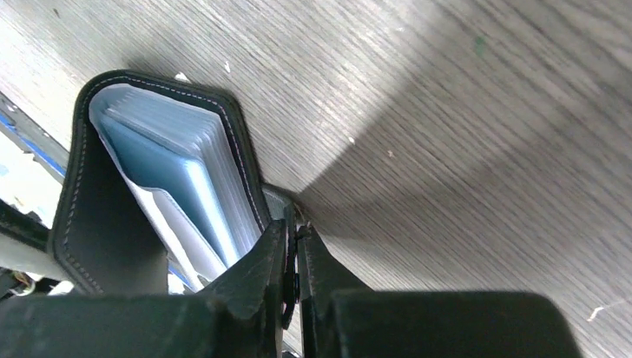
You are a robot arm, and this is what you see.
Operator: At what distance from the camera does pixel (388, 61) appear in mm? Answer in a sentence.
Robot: The camera is 84 mm from pixel (388, 61).
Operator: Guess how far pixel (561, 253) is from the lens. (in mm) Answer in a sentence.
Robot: It's 92 mm away.
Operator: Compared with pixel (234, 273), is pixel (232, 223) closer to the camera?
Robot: Nope
